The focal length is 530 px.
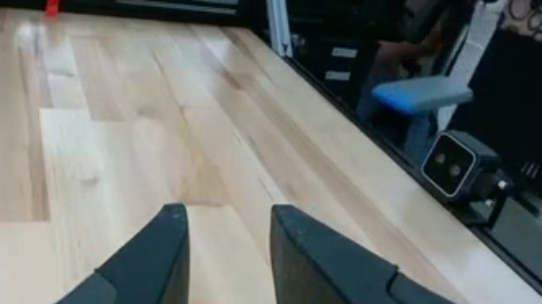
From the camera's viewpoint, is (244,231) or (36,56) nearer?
(244,231)

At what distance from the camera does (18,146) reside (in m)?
0.379

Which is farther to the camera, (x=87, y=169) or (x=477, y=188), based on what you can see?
(x=477, y=188)

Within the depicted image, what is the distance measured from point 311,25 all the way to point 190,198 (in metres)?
0.515

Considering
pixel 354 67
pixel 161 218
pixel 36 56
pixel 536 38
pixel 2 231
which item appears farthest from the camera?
pixel 536 38

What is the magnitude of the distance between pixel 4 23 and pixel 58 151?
0.286 meters

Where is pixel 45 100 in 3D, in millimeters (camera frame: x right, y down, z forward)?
(-202, -46, 449)

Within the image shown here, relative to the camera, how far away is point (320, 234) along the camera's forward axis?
0.092 metres

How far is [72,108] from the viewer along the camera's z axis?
0.451 meters

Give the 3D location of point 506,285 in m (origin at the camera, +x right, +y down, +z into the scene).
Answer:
(0.159, 0.092, 0.399)

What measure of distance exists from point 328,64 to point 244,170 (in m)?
0.480

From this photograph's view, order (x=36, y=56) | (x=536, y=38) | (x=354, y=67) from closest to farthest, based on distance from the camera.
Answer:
(x=36, y=56) < (x=354, y=67) < (x=536, y=38)

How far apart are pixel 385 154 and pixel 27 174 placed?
13.05 inches

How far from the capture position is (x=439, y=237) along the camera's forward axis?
0.430 m

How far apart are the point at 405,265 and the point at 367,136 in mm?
195

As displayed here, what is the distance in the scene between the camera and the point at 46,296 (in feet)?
0.890

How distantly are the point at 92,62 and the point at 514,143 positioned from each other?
2439 millimetres

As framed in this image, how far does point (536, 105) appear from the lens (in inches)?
99.79

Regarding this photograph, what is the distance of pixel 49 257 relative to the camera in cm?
29.5

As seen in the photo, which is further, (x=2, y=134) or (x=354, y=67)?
(x=354, y=67)

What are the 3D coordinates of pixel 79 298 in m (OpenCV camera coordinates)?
(-0.024, 0.019, 0.065)

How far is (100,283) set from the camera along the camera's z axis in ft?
0.226

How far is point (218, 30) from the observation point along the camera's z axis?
751 mm
